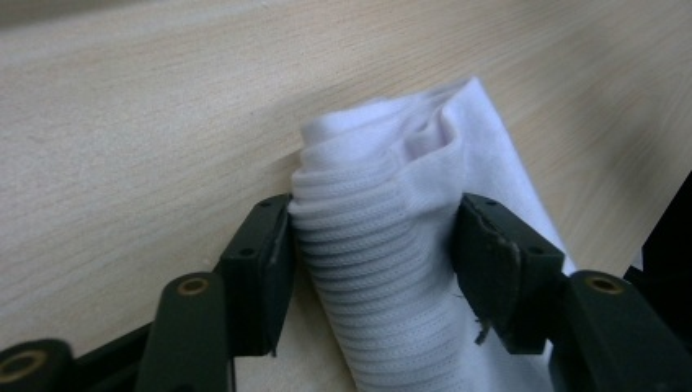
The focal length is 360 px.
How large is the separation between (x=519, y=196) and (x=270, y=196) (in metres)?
0.082

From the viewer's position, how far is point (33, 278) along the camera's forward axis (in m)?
0.081

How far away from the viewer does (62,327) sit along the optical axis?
8.2 centimetres

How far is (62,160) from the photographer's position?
86 millimetres

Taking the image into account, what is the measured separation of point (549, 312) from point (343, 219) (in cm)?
4.5

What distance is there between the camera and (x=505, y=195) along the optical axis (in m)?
0.117

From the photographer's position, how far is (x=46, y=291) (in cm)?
8.2

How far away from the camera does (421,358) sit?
3.34 inches

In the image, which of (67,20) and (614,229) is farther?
(614,229)

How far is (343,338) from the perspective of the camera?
3.61 inches

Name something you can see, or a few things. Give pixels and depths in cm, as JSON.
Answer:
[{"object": "cloth", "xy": [384, 203], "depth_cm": 7.8}]

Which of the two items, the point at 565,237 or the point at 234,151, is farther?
the point at 565,237

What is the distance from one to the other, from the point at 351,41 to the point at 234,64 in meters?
0.046

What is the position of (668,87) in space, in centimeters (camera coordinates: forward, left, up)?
(26.6, -24.3, 8.2)

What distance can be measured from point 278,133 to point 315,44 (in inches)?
1.45

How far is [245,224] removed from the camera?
7.9 cm

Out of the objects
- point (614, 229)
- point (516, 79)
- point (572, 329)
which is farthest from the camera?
point (614, 229)

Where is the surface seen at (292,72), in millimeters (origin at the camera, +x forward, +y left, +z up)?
(119, 18, 42)
